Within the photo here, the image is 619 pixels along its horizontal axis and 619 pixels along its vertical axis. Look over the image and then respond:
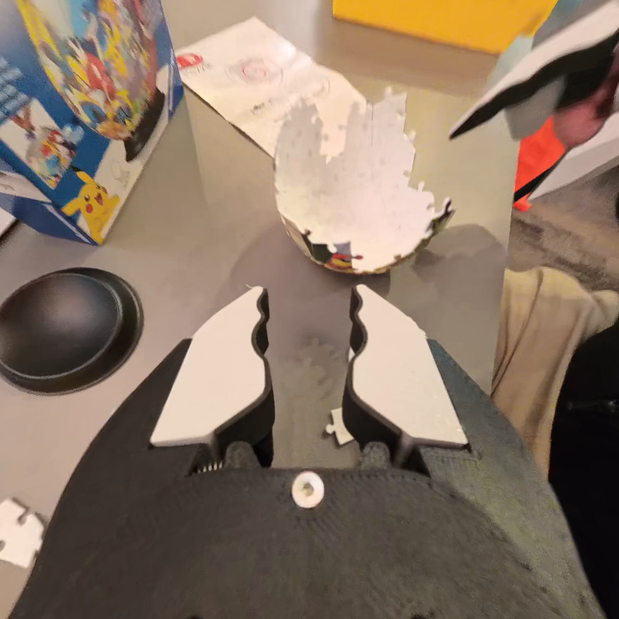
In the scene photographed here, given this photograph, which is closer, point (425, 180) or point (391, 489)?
point (391, 489)

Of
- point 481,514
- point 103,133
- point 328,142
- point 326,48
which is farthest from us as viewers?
point 326,48

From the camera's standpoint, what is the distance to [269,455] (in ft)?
0.586

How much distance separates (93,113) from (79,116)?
0.012 m

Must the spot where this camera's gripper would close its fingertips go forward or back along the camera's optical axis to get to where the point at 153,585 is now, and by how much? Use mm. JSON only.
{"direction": "back", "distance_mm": 104}

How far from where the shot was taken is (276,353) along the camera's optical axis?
0.202m

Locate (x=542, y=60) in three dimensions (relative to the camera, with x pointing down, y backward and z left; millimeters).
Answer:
(-163, -170, -153)

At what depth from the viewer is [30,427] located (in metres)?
0.162

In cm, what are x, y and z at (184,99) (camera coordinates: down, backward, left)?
(-21.6, -26.8, 12.9)

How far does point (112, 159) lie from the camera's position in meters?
0.196

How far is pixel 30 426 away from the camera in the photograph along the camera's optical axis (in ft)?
0.532

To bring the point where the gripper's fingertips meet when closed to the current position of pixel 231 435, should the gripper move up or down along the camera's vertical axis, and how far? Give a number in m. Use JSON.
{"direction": "down", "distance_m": 0.042}

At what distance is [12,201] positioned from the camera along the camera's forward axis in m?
0.163

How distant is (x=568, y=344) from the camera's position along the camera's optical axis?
0.247m

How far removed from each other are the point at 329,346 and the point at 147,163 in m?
0.233

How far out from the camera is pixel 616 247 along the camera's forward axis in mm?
1325

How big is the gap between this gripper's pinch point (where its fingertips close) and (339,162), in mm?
141

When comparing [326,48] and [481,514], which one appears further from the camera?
[326,48]

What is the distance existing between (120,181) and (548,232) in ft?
5.694

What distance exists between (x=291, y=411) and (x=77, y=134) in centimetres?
23.0

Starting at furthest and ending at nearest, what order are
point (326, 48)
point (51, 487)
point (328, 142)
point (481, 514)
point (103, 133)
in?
point (326, 48) → point (328, 142) → point (103, 133) → point (51, 487) → point (481, 514)

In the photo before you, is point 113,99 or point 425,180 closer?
point 113,99

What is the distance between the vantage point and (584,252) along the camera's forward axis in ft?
4.196

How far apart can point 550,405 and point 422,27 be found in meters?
0.498

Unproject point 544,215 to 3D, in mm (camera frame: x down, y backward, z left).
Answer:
(-478, -1320, -1194)

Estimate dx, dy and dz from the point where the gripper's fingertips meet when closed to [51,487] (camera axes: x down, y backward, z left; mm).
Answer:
(116, -12, 154)
